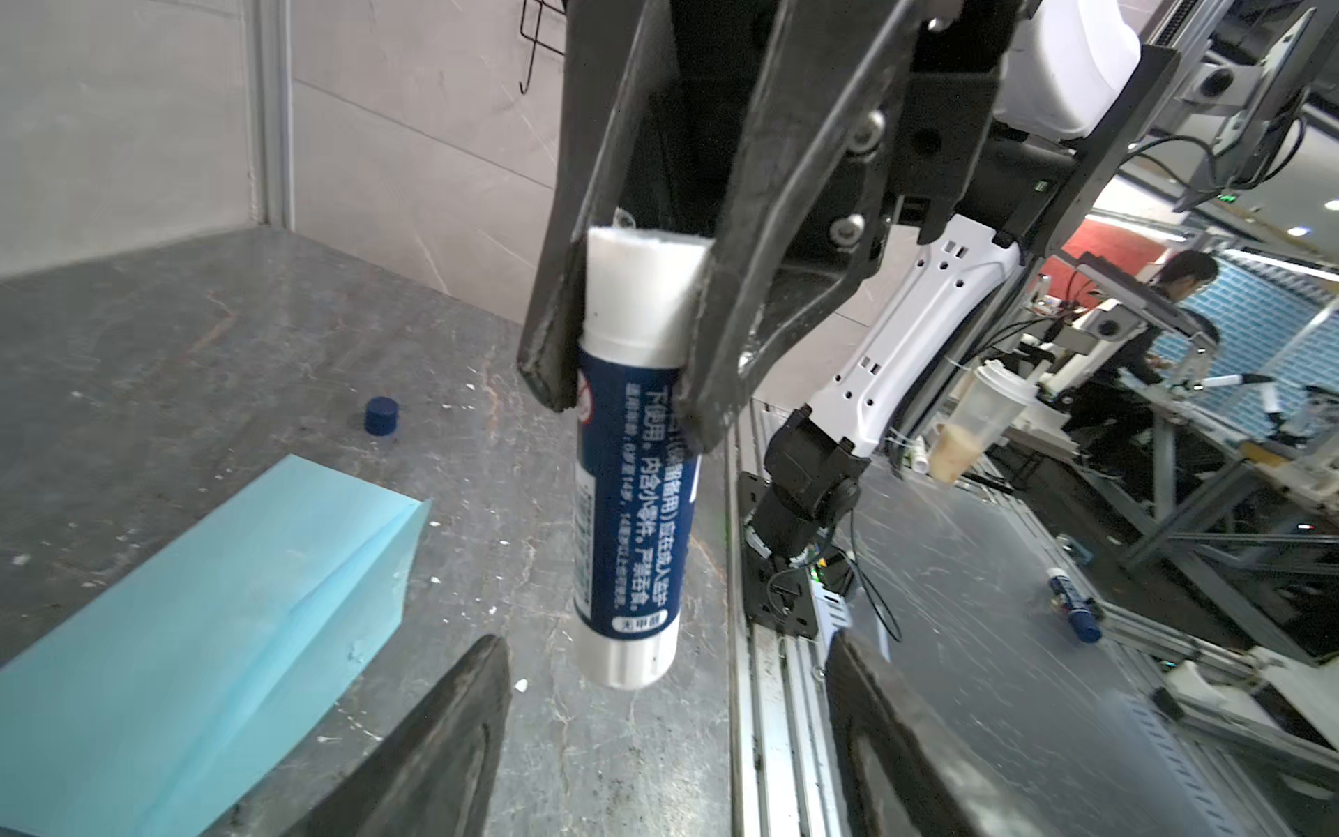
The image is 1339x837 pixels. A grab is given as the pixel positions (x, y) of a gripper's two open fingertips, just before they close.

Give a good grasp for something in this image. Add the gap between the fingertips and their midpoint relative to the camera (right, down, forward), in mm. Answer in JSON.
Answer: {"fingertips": [[352, 421], [409, 422]], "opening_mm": 46, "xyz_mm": [-270, 22, 438]}

